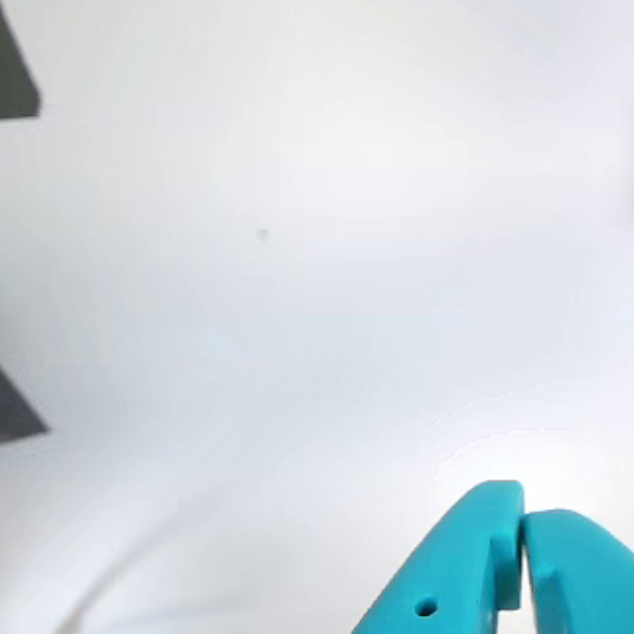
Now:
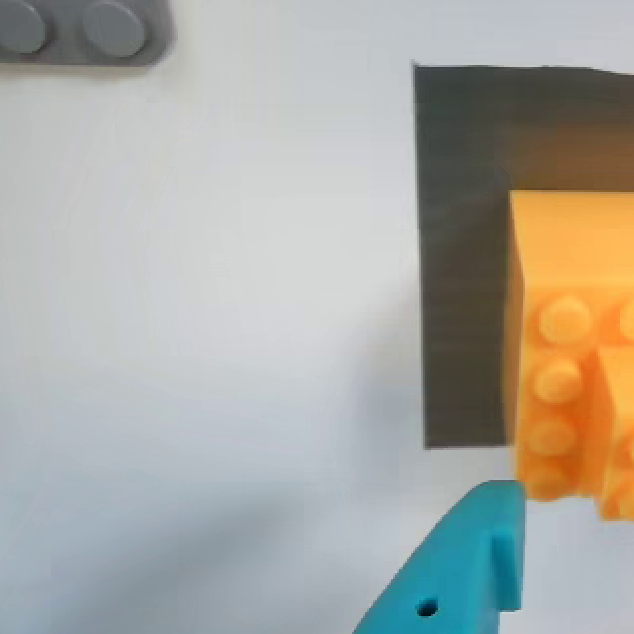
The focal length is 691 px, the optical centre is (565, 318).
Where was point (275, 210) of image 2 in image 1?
[618, 8]
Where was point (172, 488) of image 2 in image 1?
[535, 202]
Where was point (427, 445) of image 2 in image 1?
out of view
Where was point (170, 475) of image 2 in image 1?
[536, 191]
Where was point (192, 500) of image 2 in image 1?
[544, 211]
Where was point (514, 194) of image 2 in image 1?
out of view
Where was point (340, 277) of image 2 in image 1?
out of view
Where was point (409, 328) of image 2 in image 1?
out of view
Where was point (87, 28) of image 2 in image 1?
out of view
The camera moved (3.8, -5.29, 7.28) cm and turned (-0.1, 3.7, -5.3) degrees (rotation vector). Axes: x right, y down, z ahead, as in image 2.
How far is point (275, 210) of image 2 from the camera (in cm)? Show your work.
Match in image 1: (618, 8)
Lens distortion: small
Without the rotation = (618, 8) rotated by (0.1, -3.7, 5.3) degrees = (602, 12)
Parallax in x = 602 - 275 = 327 px
Pixels from centre = 602 - 565 = 37 px
Depth = (focal length * move right - pixels from centre * move ahead) / parallax = (691 * 3.8 - 37 * 7.28) / 327 = (2625.8 - 269.36) / 327 = 2356.44 / 327 = 7.2 cm
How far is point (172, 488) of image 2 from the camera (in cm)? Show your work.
Match in image 1: (535, 202)
Lens distortion: small
Without the rotation = (535, 202) rotated by (0.1, -3.7, 5.3) degrees = (501, 196)
Parallax in x = 501 - 172 = 329 px
Pixels from centre = 501 - 565 = -64 px
Depth = (focal length * move right - pixels from centre * move ahead) / parallax = (691 * 3.8 - (-64) * 7.28) / 329 = (2625.8 - (-465.92)) / 329 = 3091.72 / 329 = 9.4 cm
